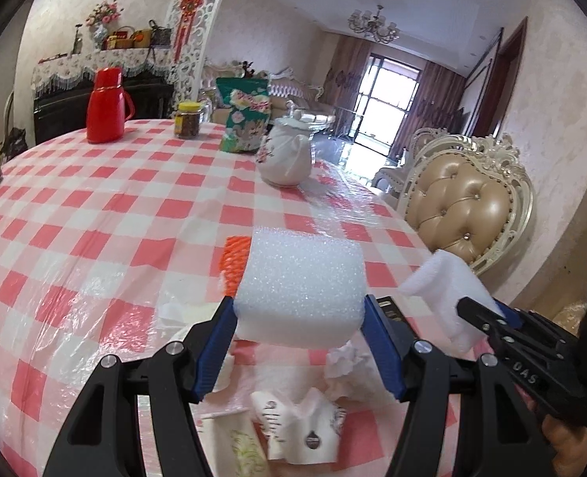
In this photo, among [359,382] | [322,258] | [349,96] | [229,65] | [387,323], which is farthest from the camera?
[349,96]

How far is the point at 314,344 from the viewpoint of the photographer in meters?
0.13

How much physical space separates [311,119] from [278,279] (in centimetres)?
459.8

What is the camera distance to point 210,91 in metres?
2.40

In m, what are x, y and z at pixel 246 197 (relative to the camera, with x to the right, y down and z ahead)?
(-0.091, -0.080, 0.462)

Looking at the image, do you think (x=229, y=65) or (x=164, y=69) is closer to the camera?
(x=164, y=69)

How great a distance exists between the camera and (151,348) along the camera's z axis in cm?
19.1

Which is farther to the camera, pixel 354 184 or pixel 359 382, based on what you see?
pixel 354 184

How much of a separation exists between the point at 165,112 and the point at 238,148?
232.3 cm

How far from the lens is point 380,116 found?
189.72 inches

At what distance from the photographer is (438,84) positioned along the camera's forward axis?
3.55m

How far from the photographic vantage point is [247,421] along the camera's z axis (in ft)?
0.46

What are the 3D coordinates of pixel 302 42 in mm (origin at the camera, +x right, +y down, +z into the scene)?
(158, -4125, 3853)

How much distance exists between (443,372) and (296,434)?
4.85 inches

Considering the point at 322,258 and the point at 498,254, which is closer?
the point at 322,258

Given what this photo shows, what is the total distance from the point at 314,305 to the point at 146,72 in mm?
2870

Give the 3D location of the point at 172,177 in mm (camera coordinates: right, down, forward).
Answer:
(-259, -130, 458)

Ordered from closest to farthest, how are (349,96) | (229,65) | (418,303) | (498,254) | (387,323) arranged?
(387,323)
(418,303)
(498,254)
(229,65)
(349,96)

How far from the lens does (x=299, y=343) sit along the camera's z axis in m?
0.13

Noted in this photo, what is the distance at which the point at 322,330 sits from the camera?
11.7 cm

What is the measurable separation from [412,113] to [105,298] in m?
5.50

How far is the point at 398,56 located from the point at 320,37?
1.83m

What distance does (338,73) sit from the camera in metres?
4.64
